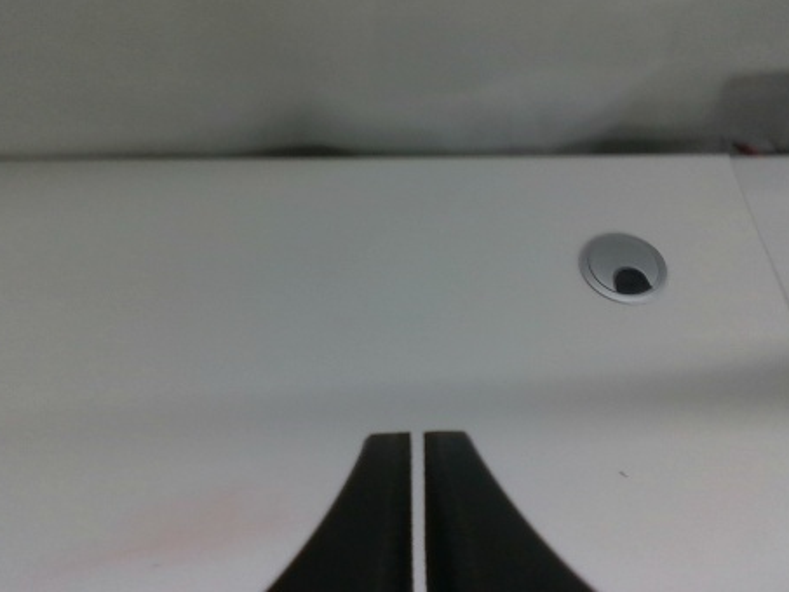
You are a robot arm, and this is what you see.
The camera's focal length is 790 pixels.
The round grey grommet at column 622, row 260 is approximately five centimetres in width.
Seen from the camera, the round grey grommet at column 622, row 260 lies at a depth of fifty-three centimetres.
